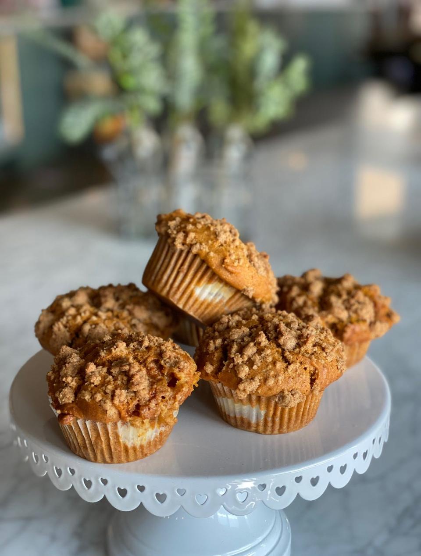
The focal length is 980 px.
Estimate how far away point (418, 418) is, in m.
0.782
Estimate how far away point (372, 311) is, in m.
0.637
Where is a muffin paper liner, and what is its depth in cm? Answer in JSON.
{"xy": [114, 440], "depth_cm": 53.3}
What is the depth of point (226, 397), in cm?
56.0
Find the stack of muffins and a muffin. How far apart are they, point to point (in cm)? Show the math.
Stack of muffins: at (227, 332), depth ≈ 57.4 cm
Muffin: at (120, 394), depth ≈ 52.7 cm
Offset across the image ≈ 6.6 cm
Depth offset = 57.4 − 52.7 = 4.7 cm
Total distance = √(offset across the image² + depth offset²) = √(6.6² + 4.7²) = 8.1 cm
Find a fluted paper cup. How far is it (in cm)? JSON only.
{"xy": [264, 411], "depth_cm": 55.6}
